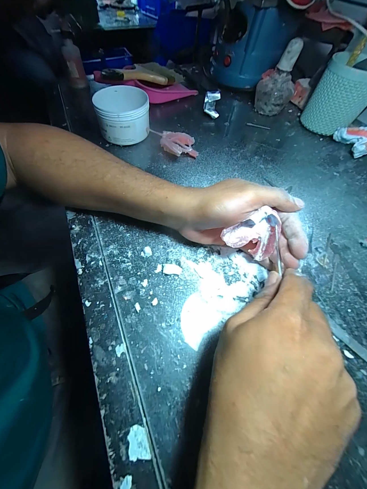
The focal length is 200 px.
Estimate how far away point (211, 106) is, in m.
0.416
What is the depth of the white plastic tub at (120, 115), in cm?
35.0
